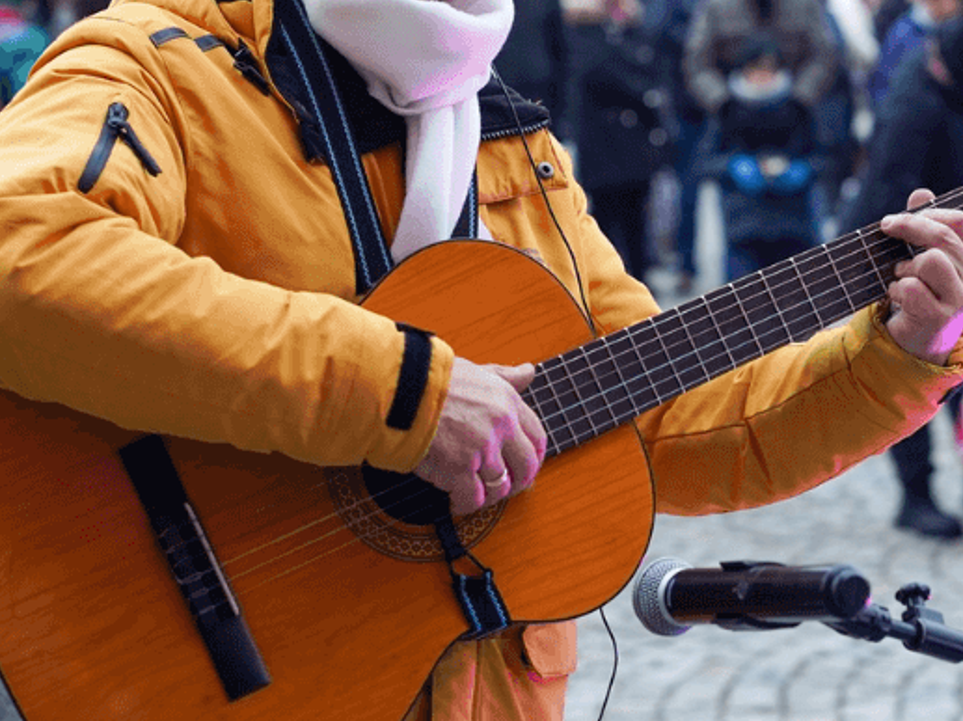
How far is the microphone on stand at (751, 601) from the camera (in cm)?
206.1
